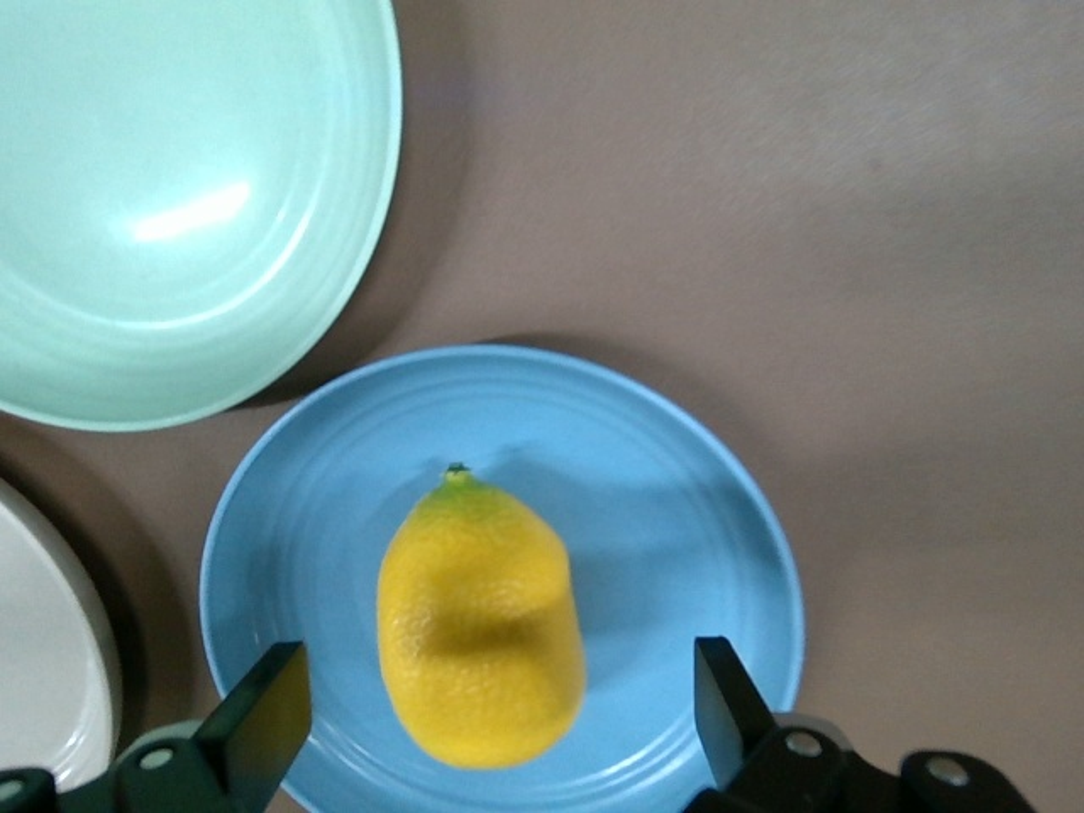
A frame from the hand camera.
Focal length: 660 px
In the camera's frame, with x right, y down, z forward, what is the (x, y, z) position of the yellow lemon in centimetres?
(-1.6, 5.4, 16.8)
